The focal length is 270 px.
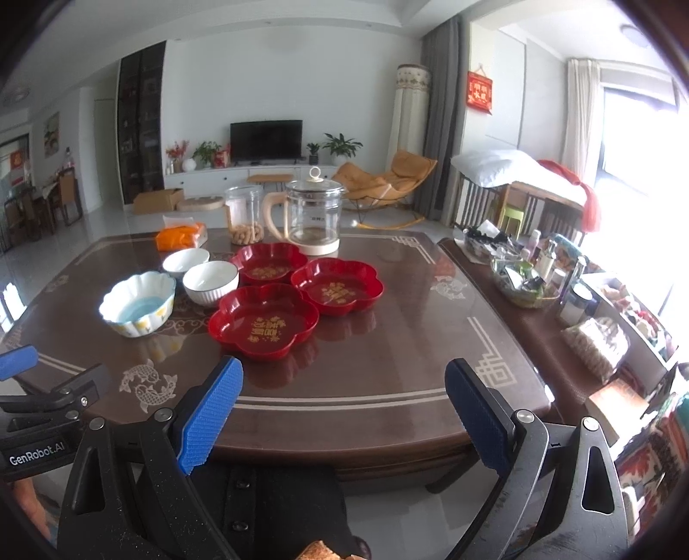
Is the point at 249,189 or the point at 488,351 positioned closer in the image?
the point at 488,351

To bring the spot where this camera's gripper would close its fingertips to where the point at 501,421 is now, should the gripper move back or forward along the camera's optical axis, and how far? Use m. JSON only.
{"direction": "back", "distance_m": 0.063}

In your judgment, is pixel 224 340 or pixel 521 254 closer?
pixel 224 340

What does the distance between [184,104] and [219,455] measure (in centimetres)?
361.7

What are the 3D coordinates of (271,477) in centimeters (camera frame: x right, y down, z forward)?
(-8.4, 23.2, 25.2)

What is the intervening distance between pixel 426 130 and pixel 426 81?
590mm

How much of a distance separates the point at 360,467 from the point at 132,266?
74.1cm

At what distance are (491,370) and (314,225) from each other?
0.526m

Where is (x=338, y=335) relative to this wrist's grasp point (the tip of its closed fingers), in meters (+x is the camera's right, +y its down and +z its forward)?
(-0.005, 0.048, 0.315)

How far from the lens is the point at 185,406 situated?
7.4cm

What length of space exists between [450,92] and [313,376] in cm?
276.2

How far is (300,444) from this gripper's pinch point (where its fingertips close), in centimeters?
21.8

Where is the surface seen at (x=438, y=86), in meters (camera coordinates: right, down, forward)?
(1.003, -2.053, 2.043)

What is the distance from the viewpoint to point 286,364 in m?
0.382

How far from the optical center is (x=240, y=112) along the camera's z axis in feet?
8.119

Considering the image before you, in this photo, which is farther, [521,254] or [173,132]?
[173,132]

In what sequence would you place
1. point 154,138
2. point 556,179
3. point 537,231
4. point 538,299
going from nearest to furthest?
point 538,299 → point 537,231 → point 556,179 → point 154,138

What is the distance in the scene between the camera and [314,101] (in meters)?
2.511

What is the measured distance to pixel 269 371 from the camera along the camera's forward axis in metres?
0.366

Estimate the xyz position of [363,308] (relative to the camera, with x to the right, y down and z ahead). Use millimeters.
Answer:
(41, 43, 490)

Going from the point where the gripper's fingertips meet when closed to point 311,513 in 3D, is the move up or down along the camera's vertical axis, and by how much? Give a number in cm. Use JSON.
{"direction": "down", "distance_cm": 22.0}

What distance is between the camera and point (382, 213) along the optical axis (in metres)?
2.627

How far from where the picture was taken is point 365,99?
2530 mm

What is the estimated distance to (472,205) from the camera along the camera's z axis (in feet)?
7.082

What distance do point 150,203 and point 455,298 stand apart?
3.319 meters

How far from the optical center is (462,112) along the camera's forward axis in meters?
1.934

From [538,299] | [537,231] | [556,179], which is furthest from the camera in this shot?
[556,179]
